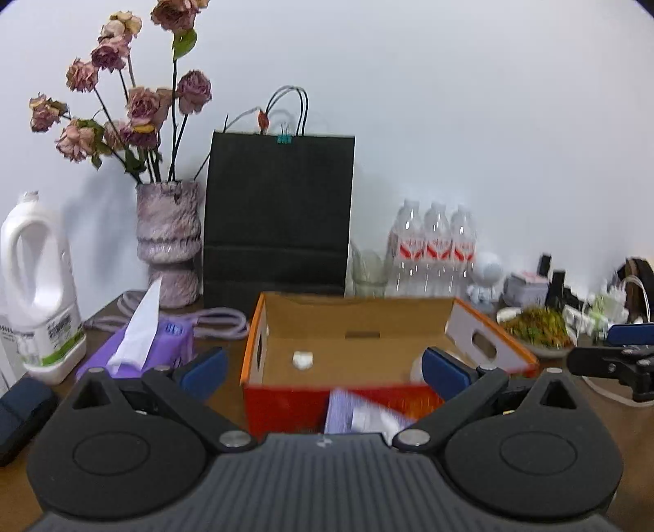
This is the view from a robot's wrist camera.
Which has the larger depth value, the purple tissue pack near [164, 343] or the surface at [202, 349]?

The surface at [202, 349] is farther.

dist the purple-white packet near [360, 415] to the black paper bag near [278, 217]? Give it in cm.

37.9 centimeters or so.

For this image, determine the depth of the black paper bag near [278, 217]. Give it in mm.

511 millimeters or so.

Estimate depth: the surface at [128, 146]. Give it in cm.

Looks like 43.5 centimeters.

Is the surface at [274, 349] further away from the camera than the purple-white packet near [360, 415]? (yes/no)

Yes

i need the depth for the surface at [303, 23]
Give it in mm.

Somewhere near 494 millimeters.

